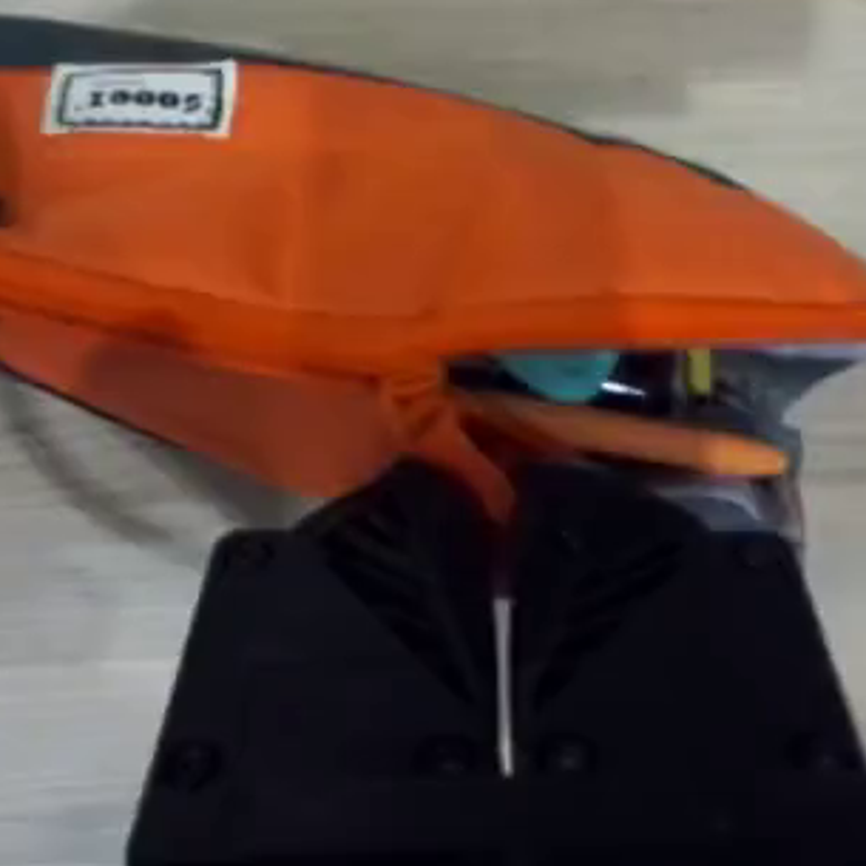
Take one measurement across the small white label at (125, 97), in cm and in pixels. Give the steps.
True span ≈ 3.7 cm
Opposite edges: (49, 97), (234, 97)
Span in the image = 234 − 49 = 185 px
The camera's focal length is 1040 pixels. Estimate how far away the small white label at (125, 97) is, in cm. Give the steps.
Distance from the camera = focal length × true span / span in the image = 1040 × 3.7 / 185 = 20.8 cm
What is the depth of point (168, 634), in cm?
28.7
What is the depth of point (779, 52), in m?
0.271
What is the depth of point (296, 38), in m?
0.253
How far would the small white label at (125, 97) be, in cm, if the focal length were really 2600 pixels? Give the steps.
Distance from the camera = focal length × true span / span in the image = 2600 × 3.7 / 185 = 52.0 cm
